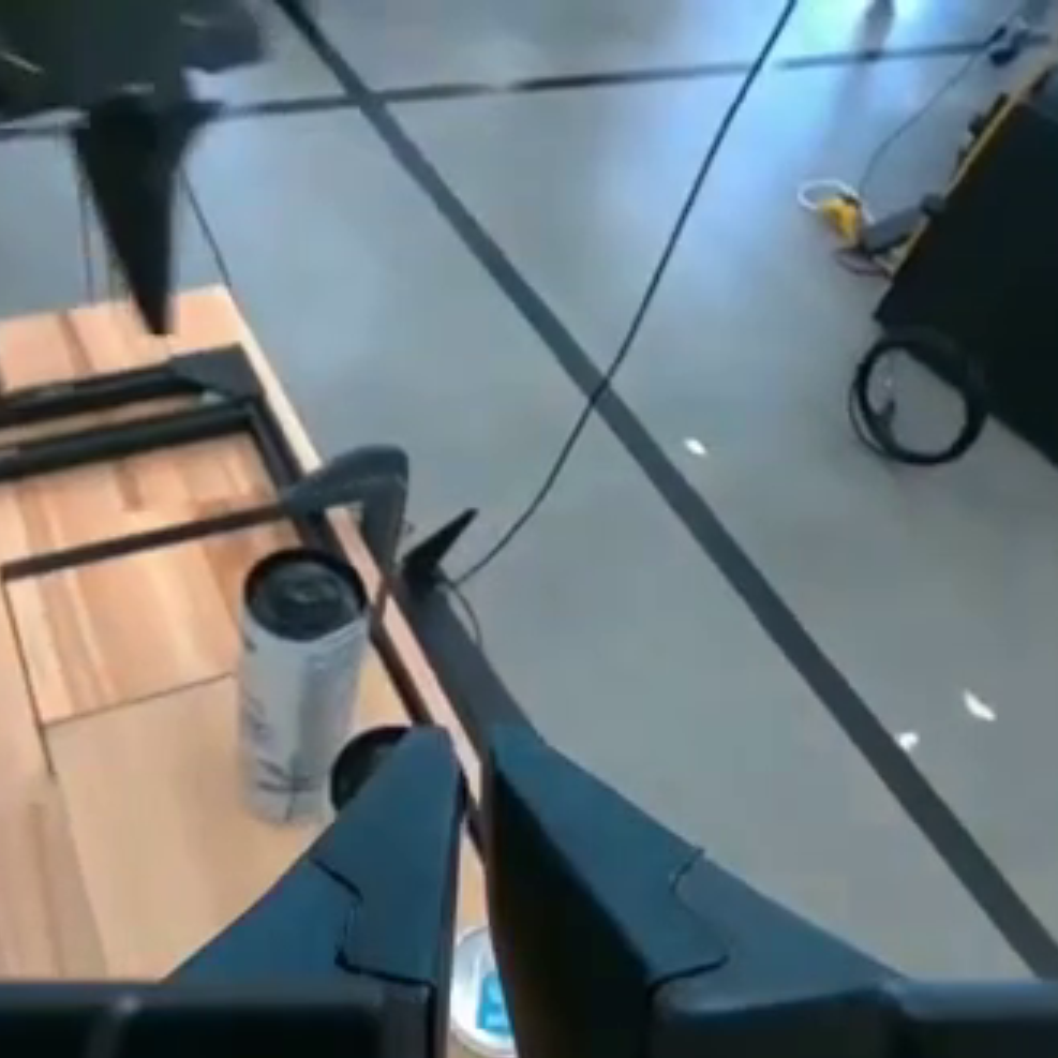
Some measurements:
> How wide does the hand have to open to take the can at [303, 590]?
~2.0 inches
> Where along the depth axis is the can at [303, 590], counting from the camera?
~18.2 inches
